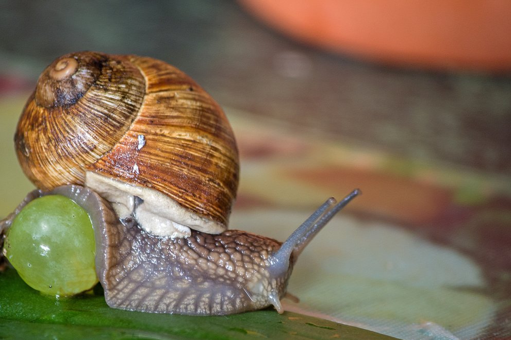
How long does the brown striped shell at (131, 141) measure from end to end? No need to be exact.
Answer:
0.04 metres.
Give the depth of the brown striped shell at (131, 141) relative to the camera. No need to be exact.
Answer:
0.17 metres.
Give the 3D distance separating the brown striped shell at (131, 141) and the green grape at (52, 247). No need to be exact.
Answer:
0.02 metres.
